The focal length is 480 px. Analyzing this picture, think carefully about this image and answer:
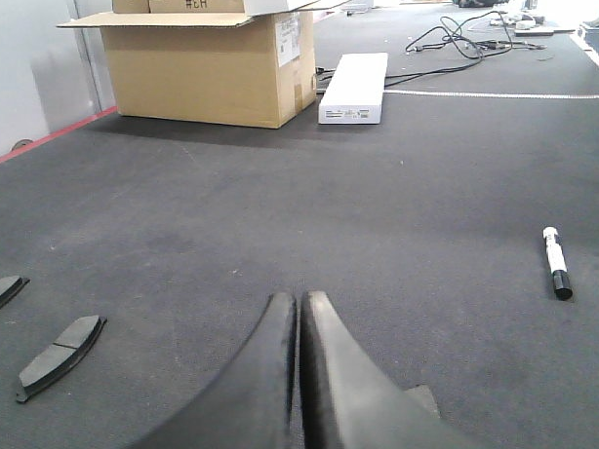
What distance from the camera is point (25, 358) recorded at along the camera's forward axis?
50.6 cm

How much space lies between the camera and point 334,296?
56.3 centimetres

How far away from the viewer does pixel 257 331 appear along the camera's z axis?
3.67 inches

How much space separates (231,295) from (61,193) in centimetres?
46.0

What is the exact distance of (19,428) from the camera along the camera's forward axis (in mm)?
434

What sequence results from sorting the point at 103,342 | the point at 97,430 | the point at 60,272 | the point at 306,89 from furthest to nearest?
the point at 306,89 > the point at 60,272 > the point at 103,342 > the point at 97,430

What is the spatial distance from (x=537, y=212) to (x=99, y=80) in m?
1.140

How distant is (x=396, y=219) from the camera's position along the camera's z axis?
0.710 m

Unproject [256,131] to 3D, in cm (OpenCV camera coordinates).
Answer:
(-9.7, -21.0, 108.3)

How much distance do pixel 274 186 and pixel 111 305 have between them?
35.3cm

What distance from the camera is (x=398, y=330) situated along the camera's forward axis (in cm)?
50.9

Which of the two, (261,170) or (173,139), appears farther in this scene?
(173,139)

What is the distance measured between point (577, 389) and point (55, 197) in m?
0.807

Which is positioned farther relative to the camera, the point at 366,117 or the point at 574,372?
the point at 366,117

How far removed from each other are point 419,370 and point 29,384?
1.194ft

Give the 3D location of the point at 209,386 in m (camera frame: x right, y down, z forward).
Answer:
(-0.014, 0.026, 0.078)

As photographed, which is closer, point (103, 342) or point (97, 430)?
point (97, 430)

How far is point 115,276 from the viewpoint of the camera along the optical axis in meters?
0.624

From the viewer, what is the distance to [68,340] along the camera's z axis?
507 millimetres

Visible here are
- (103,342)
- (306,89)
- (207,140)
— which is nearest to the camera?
(103,342)

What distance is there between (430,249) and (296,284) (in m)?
0.187

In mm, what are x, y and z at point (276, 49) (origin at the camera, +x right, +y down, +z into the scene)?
(-48, -372, 1011)

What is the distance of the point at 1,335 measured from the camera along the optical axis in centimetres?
53.9
